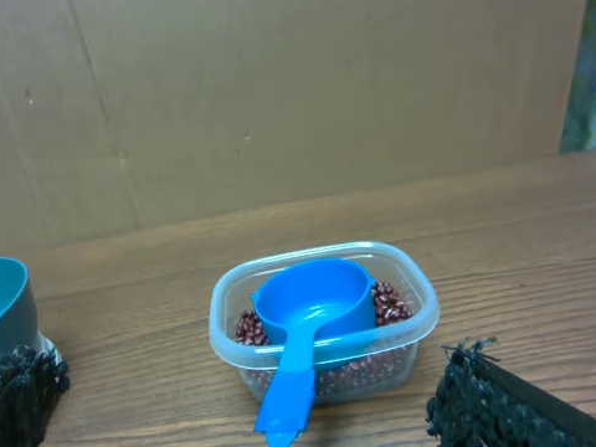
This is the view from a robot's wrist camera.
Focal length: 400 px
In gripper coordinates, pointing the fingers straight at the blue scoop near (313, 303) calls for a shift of 0.050 meters to the right and 0.130 meters down.
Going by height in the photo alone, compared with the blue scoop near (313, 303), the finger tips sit lower.
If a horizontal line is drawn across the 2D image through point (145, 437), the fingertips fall above it.
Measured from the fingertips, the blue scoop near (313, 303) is 0.248 meters away.
